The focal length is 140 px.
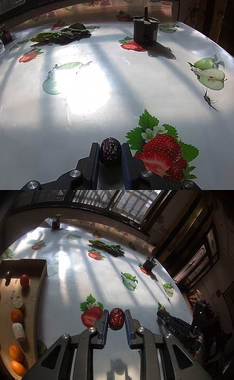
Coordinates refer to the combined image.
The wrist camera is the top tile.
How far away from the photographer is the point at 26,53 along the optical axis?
321 millimetres

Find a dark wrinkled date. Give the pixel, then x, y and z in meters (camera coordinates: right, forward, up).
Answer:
(110,155), at (-0.005, 0.107, -0.049)

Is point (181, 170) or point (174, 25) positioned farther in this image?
point (174, 25)

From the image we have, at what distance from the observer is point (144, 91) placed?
0.188m

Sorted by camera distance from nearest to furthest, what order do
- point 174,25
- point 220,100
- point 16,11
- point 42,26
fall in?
point 220,100, point 174,25, point 42,26, point 16,11

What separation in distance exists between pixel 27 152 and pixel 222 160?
0.220m

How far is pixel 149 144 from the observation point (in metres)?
0.130

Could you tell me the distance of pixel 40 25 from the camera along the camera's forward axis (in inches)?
20.09

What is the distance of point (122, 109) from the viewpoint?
0.165 m

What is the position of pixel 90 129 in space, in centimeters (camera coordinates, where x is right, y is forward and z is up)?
(-2.8, 14.5, -3.7)

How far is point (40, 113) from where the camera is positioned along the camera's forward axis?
0.163m

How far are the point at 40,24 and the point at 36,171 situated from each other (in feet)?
2.067

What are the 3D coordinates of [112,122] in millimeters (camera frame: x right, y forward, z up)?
(-4, 152, -30)

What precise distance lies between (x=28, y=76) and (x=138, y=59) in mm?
211

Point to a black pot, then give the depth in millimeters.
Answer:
[144, 29], 281 millimeters

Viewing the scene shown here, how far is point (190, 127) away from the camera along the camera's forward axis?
14.4 cm

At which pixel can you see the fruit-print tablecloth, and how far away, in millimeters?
(76, 90), 193 millimeters

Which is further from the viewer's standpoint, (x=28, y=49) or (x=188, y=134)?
(x=28, y=49)

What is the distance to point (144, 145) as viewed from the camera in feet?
0.427

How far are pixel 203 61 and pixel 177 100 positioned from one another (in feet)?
0.460
